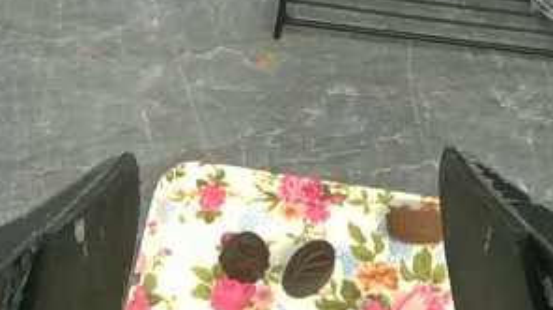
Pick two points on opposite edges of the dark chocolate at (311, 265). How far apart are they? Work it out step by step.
True size ≈ 3.7 cm
Endpoints: (286, 291), (332, 245)
Size in the image = sqrt((332 - 286)^2 + (291 - 245)^2) = 65 px
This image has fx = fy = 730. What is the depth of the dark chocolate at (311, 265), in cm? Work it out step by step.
Distance = focal length * true size / size in the image = 730 * 3.7 / 65 = 41.6 cm
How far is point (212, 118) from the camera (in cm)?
47.5
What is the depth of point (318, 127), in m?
0.481
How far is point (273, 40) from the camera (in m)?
0.516
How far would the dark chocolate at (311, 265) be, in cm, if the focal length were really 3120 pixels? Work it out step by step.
Distance = focal length * true size / size in the image = 3120 * 3.7 / 65 = 177.6 cm
